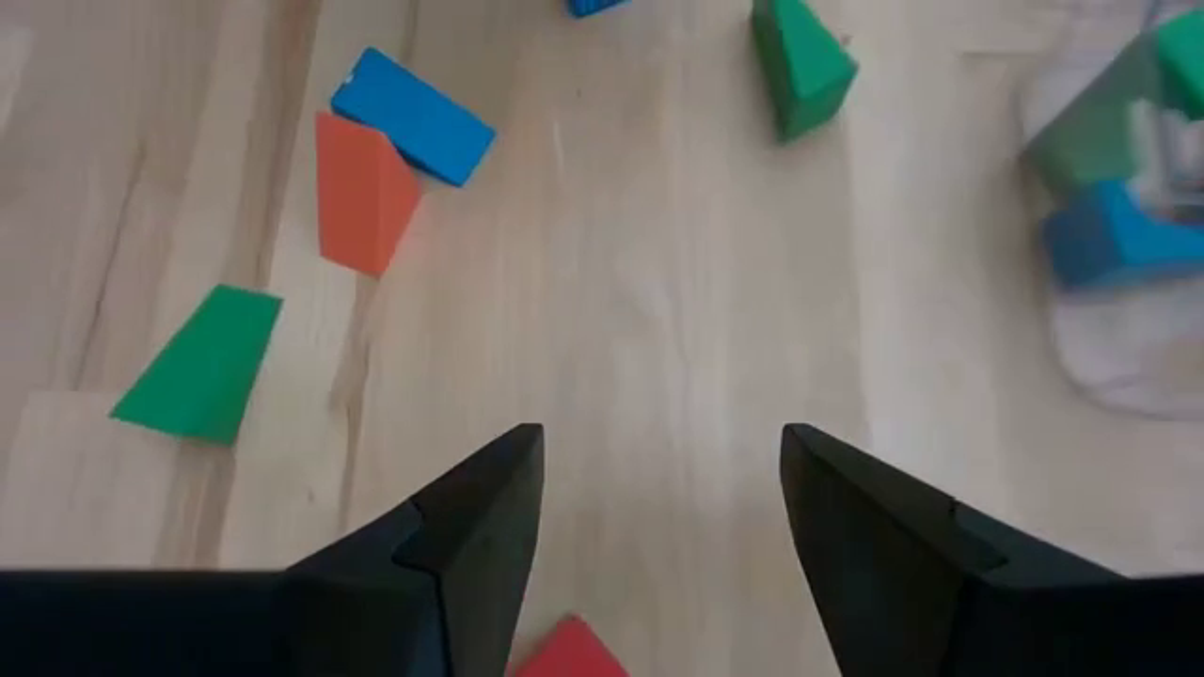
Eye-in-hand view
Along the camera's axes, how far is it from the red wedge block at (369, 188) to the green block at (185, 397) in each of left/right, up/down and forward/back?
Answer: left: 6.5 centimeters, down: 7.6 centimeters, back: 0.5 centimeters
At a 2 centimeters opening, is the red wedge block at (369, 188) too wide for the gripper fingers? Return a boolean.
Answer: true
